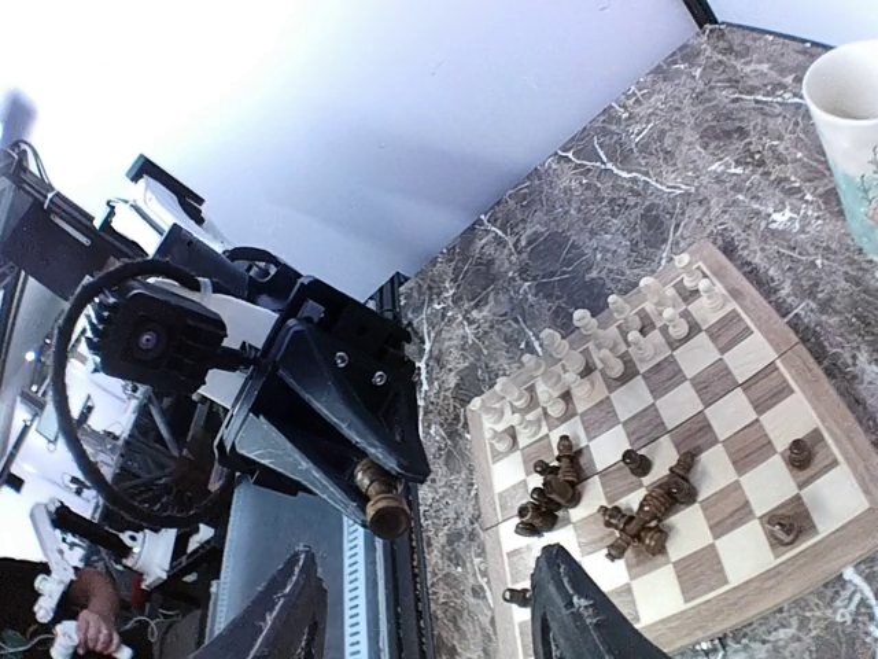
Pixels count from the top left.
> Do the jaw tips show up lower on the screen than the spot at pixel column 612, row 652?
no
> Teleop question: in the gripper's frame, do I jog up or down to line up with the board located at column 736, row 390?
down
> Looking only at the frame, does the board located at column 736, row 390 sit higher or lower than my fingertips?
higher
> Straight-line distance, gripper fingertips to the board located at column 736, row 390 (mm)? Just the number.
278
